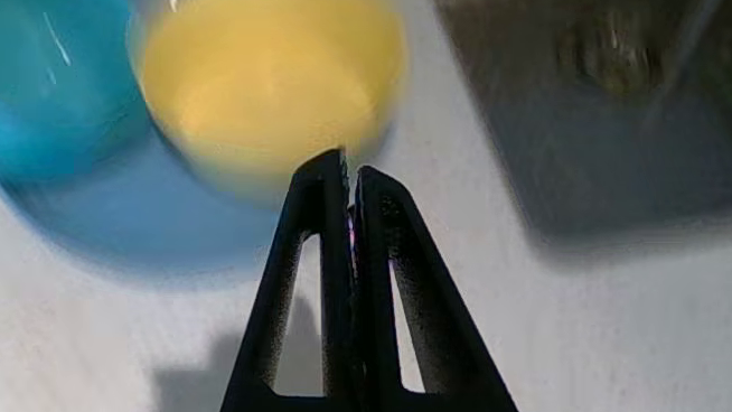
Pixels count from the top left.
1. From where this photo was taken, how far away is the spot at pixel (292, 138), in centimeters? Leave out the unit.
34.6
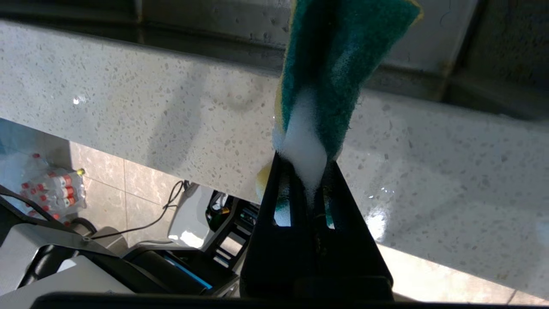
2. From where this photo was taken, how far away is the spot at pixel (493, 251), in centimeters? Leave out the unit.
17.3
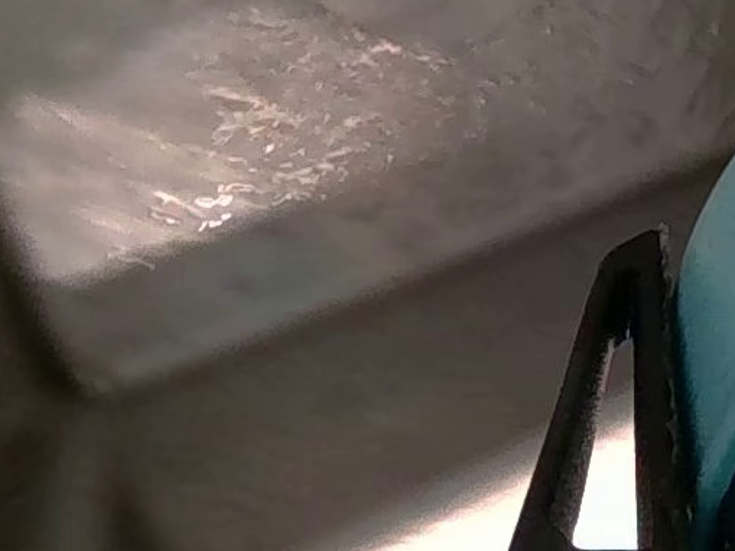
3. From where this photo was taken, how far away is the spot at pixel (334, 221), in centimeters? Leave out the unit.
43.3
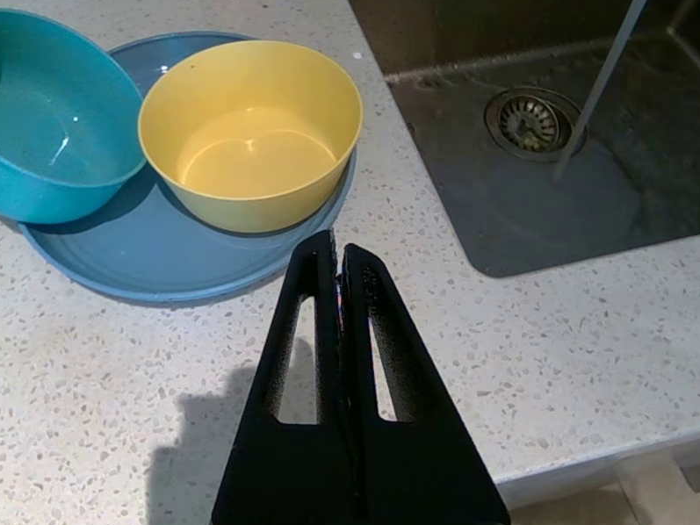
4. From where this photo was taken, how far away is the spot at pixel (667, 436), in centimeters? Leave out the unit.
29.4
